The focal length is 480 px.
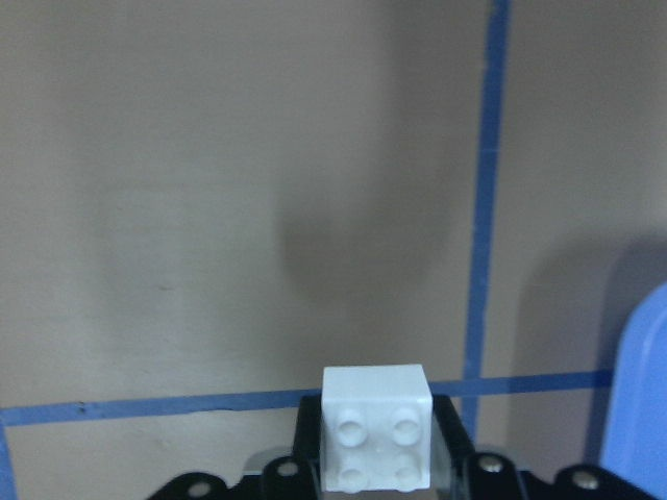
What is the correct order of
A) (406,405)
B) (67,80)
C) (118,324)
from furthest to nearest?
(118,324), (67,80), (406,405)

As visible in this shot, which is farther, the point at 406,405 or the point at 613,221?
the point at 613,221

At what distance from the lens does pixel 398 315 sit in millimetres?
231

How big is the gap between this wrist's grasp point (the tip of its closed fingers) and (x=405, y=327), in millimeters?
78

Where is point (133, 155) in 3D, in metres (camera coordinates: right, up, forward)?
(-0.086, 0.041, 0.206)

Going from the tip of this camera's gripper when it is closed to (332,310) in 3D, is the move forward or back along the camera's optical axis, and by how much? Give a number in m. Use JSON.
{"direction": "forward", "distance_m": 0.068}

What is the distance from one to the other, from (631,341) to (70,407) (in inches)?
10.92

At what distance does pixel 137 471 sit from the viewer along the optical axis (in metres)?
0.243

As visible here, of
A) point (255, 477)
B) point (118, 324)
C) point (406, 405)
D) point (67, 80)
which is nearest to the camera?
point (255, 477)

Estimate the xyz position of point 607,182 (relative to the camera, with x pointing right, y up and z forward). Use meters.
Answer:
(0.124, 0.032, 0.222)

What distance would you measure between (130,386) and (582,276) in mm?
223

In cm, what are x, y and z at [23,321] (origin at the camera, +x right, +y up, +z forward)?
(-14.3, -3.2, 22.0)

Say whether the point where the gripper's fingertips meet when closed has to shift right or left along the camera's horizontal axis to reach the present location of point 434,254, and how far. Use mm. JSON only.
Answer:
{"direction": "right", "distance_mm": 33}

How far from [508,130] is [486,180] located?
23 millimetres

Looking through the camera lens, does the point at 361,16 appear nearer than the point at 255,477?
No

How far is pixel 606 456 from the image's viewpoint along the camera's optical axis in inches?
10.09

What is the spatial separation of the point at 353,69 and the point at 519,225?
4.06 inches

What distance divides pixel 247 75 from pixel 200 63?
19 millimetres

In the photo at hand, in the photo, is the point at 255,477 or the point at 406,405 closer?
the point at 255,477

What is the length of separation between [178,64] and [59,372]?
152 millimetres

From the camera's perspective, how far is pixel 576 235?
0.745ft

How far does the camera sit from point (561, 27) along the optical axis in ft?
0.670

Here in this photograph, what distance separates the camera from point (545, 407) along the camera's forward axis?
24.8cm

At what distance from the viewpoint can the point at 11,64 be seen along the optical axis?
0.194 metres

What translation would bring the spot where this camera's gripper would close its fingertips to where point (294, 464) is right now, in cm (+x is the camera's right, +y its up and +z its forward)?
(-2.2, 0.7, -4.6)

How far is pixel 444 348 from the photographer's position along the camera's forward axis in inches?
9.33

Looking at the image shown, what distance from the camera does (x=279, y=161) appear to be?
0.210m
